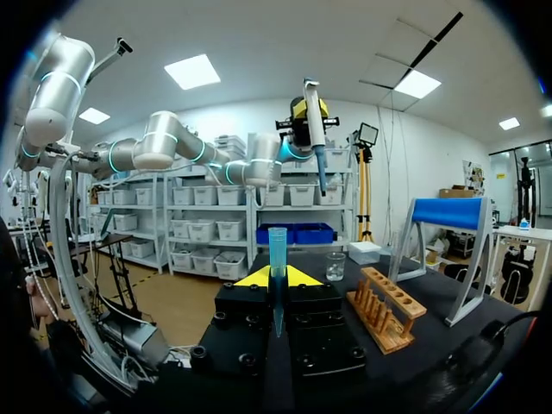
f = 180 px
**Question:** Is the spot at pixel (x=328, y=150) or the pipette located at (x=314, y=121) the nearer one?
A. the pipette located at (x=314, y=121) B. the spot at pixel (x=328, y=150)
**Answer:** A

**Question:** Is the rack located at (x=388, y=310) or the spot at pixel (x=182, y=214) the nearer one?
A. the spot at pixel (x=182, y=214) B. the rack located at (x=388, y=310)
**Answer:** B

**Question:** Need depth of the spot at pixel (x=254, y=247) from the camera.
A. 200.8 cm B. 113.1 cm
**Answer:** A

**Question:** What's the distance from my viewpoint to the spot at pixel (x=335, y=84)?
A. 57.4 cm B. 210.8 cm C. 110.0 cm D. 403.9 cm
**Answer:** B

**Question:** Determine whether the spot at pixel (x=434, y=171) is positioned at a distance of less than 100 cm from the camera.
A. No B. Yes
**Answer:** A

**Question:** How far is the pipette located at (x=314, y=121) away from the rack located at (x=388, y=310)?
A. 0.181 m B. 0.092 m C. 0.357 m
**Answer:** C

